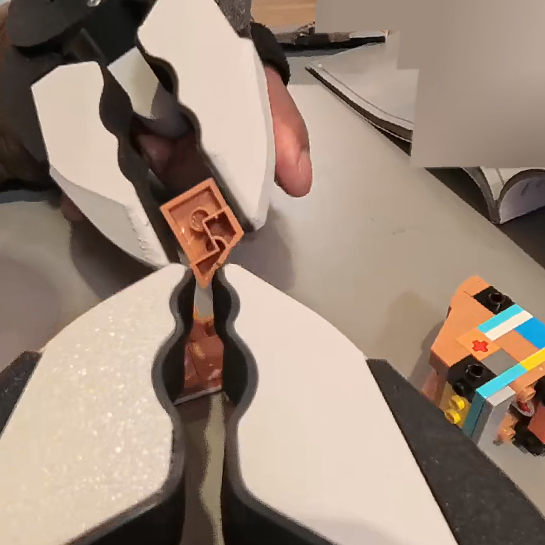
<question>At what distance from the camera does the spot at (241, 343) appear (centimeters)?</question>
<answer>Roughly 9.8 cm.</answer>
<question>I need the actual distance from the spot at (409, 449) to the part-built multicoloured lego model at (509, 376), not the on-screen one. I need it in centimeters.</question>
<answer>Roughly 9.0 cm.</answer>
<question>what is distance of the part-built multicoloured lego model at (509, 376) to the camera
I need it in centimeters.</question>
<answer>Roughly 15.8 cm.</answer>
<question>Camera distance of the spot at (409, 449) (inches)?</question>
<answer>Roughly 3.2 in.</answer>
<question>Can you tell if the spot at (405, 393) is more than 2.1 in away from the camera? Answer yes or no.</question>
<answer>Yes.</answer>
